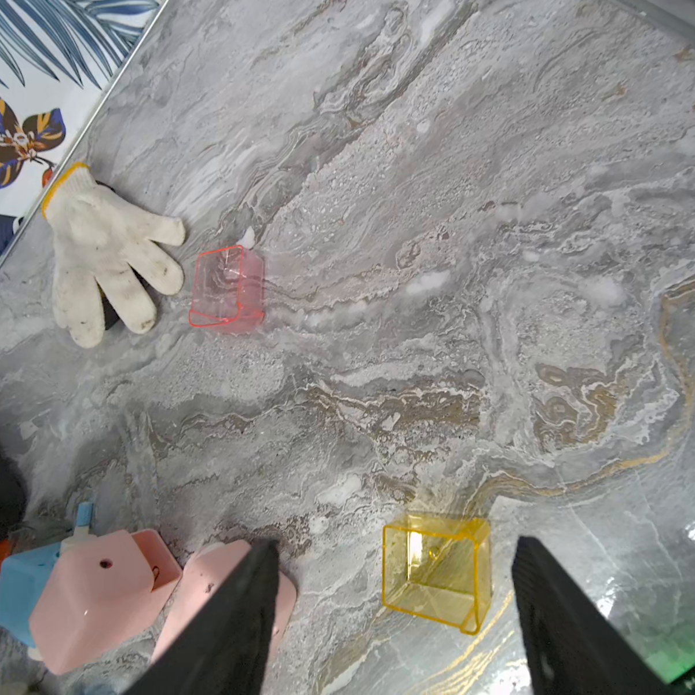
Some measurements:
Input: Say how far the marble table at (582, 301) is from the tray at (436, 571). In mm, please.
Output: approximately 185 mm
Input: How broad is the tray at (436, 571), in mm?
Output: approximately 73 mm
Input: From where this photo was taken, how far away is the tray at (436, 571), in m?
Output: approximately 0.252 m
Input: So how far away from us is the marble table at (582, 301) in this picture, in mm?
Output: approximately 240 mm
